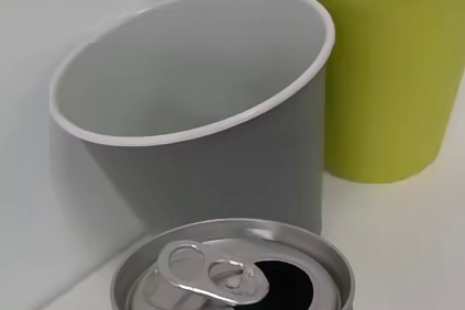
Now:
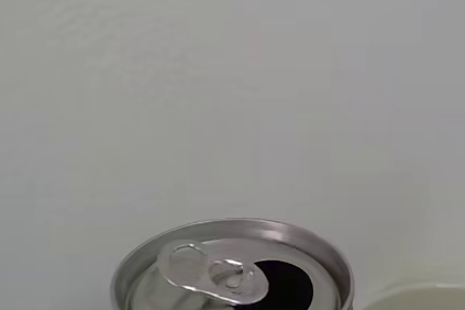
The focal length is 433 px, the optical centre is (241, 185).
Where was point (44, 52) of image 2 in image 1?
out of view
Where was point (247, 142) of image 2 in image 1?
out of view
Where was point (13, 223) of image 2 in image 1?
out of view
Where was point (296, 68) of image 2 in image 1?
out of view
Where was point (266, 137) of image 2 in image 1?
out of view
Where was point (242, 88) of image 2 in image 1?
out of view
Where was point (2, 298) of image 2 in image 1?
out of view
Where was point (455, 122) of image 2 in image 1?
out of view
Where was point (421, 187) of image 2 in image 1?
out of view
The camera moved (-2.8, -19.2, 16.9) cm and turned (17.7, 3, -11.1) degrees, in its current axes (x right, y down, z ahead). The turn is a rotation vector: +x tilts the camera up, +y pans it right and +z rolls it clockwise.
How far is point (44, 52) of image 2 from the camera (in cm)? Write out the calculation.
Same point in image 1: out of view, so can't triangulate
Depth ≈ 16.7 cm
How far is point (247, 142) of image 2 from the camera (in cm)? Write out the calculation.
Same point in image 1: out of view, so can't triangulate
Depth ≈ 21.7 cm
